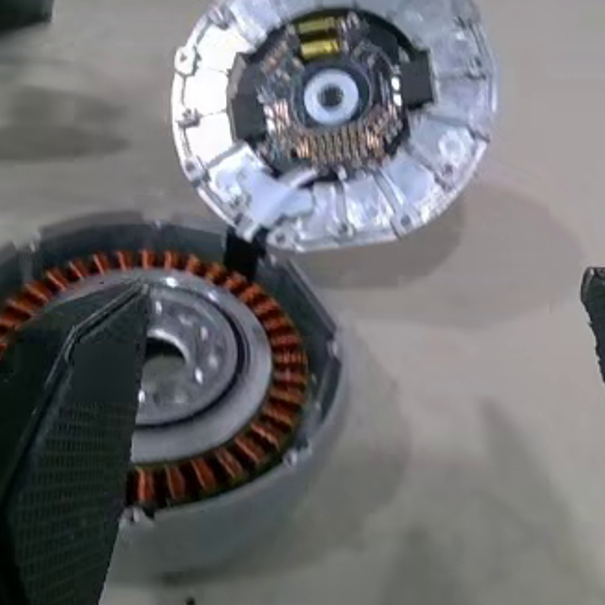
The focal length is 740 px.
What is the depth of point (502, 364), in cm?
21.1
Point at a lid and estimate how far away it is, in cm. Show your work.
Position in the image: (334, 88)
Opposite edges: (173, 118), (496, 80)
Size in pixels = sqrt((496 - 173)**2 + (118 - 80)**2) = 325 px
Physical size ~ 9.1 cm
Depth = focal length * physical size / size in pixels = 740 * 9.1 / 325 = 20.7 cm
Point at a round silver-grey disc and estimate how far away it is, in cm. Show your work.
Position in the image: (305, 208)
Opposite edges: (173, 119), (496, 81)
Size in pixels = sqrt((496 - 173)**2 + (119 - 81)**2) = 325 px
Physical size ~ 9.1 cm
Depth = focal length * physical size / size in pixels = 740 * 9.1 / 325 = 20.7 cm
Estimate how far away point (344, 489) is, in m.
0.17
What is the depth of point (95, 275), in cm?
19.0
